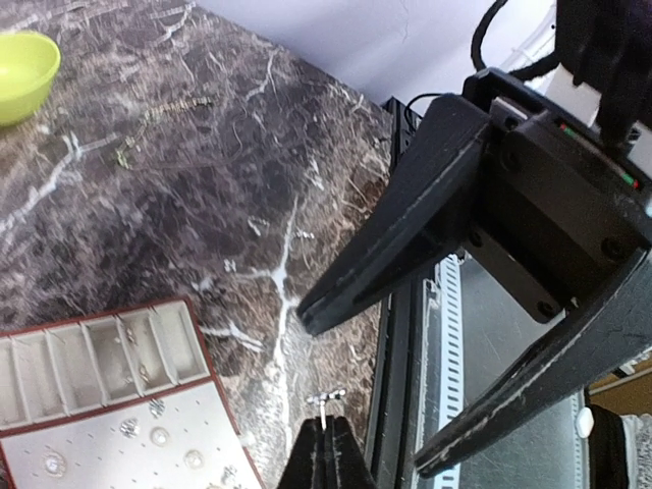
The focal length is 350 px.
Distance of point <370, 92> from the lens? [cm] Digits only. 64.8
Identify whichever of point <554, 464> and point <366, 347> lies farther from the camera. point <554, 464>
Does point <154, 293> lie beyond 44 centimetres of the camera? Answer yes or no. No.
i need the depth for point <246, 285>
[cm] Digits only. 28.5
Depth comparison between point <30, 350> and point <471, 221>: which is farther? point <30, 350>
